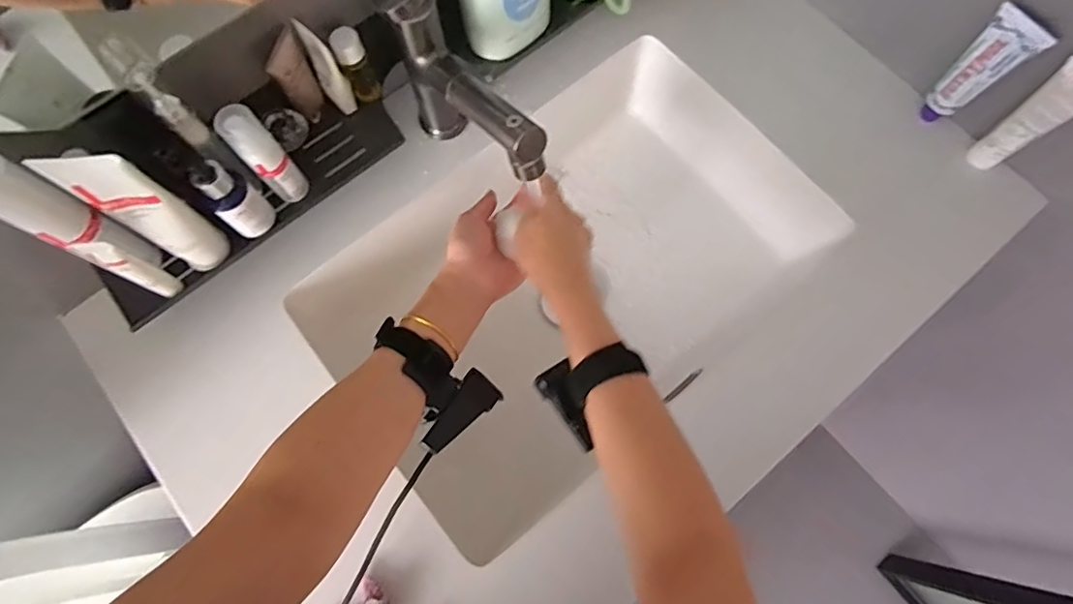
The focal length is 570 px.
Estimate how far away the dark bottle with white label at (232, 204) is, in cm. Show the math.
Edge pixels: (193, 166), (269, 230)
Real span ≈ 8.3 cm
Span in pixels = √((269 − 193)² + (230 − 166)²) = 99 px
Depth = focal length × real span ÷ span in pixels = 570 × 8.3 ÷ 99 = 47.8 cm
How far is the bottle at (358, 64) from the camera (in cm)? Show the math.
Edge pixels: (338, 27), (374, 101)
Real span ≈ 7.7 cm
Span in pixels = √((374 − 338)² + (101 − 27)²) = 82 px
Depth = focal length × real span ÷ span in pixels = 570 × 7.7 ÷ 82 = 53.5 cm
